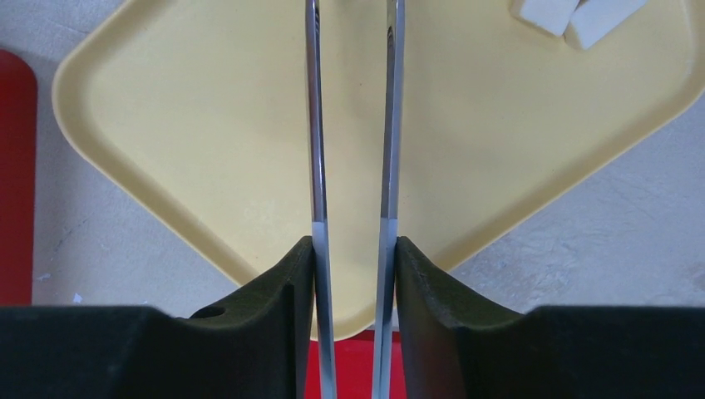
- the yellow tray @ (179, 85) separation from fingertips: 11.9 cm
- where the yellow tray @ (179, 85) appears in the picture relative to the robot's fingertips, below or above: above
